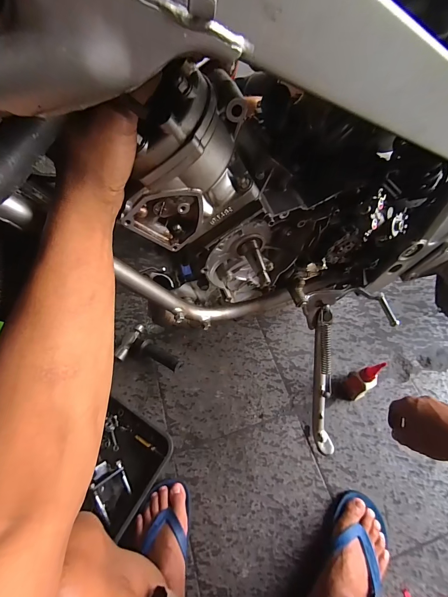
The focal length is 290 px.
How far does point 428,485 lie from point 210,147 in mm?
753

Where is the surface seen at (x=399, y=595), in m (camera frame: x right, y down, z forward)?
(0.312, 0.529, 0.511)

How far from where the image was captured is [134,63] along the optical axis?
0.438 feet

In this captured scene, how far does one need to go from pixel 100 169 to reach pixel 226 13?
126 millimetres

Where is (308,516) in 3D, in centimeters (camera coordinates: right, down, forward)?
(16.9, 43.7, 57.6)

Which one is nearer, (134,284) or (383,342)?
(134,284)

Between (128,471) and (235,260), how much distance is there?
1.696 feet

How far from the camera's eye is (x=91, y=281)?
0.745ft

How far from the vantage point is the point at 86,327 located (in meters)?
0.223

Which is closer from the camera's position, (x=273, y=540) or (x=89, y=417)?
(x=89, y=417)

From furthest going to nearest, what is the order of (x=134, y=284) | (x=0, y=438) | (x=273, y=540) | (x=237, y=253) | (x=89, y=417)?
(x=273, y=540)
(x=237, y=253)
(x=134, y=284)
(x=89, y=417)
(x=0, y=438)

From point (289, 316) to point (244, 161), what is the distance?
1.805ft

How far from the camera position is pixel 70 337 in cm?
21.4

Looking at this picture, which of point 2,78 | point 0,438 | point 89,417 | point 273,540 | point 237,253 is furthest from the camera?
point 273,540

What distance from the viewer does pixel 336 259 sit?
1.365 ft

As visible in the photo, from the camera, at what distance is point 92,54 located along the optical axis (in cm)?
12.6

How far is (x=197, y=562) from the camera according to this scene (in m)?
0.549

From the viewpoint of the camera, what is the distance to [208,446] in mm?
649

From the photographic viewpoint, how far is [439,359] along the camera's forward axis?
72.1cm

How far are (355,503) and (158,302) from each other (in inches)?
21.64

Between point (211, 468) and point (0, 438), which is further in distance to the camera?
point (211, 468)

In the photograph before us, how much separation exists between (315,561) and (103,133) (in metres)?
0.744

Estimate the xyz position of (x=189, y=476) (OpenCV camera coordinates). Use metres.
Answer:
(-0.075, 0.383, 0.618)
